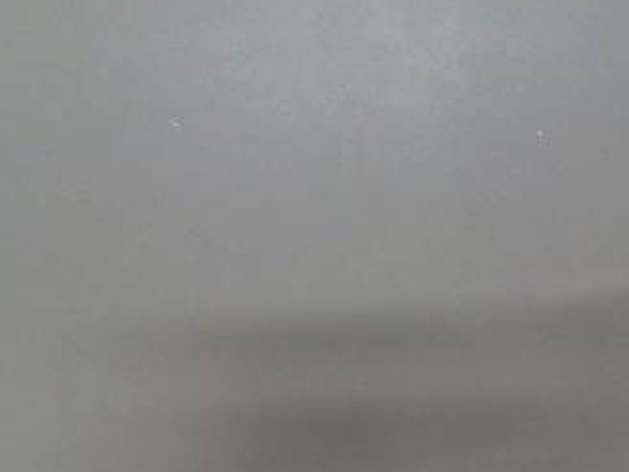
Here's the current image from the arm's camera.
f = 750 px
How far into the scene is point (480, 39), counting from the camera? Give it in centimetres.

55.3 cm

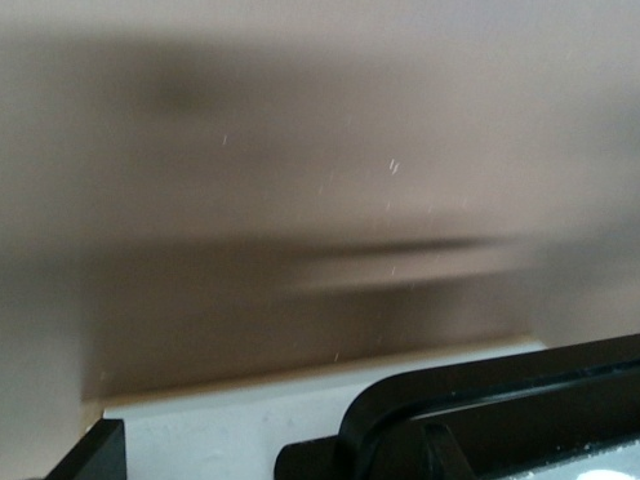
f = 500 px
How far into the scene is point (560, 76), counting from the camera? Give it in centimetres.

31.5 cm

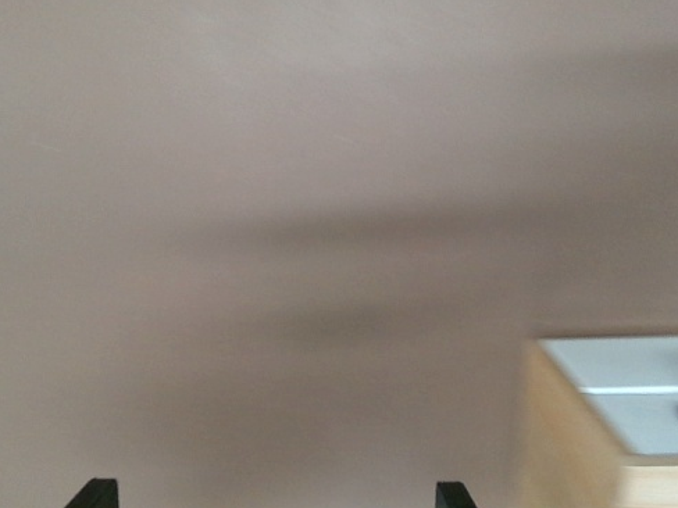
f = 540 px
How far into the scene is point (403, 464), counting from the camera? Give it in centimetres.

58.0 cm

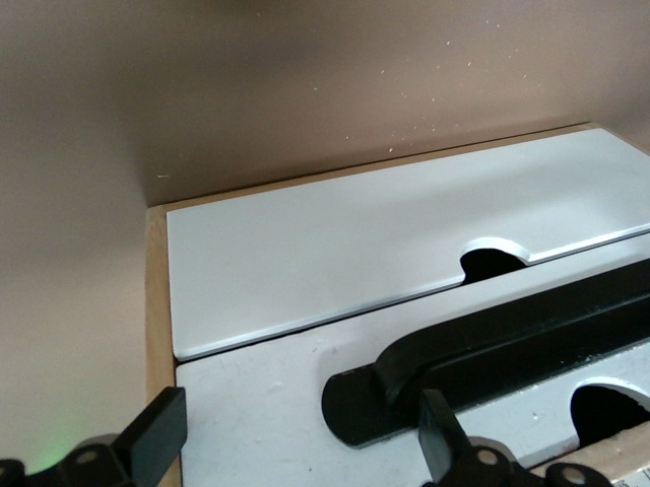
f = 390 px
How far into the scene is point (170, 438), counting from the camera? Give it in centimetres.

13.7 cm

